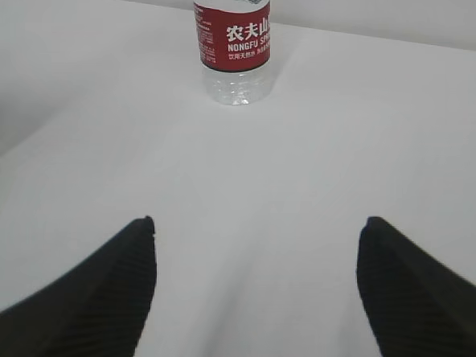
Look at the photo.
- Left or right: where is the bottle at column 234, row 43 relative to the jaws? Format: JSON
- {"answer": "left"}
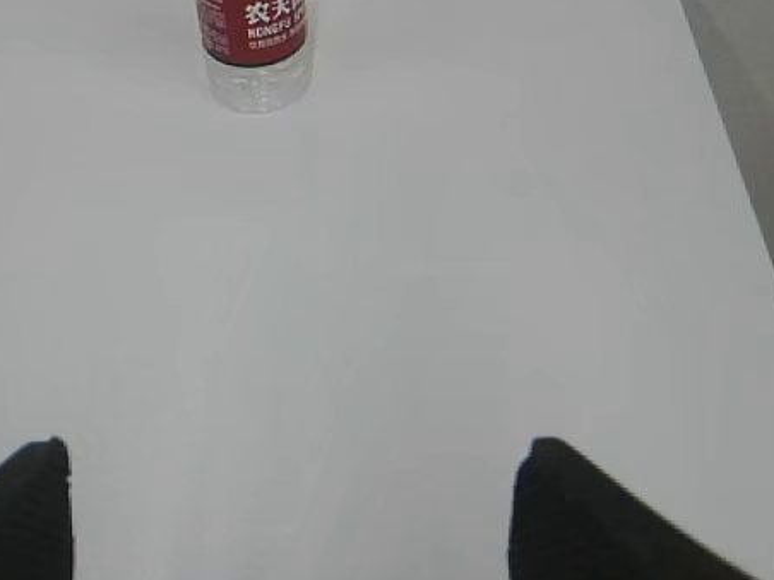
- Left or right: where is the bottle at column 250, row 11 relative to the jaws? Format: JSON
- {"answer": "left"}
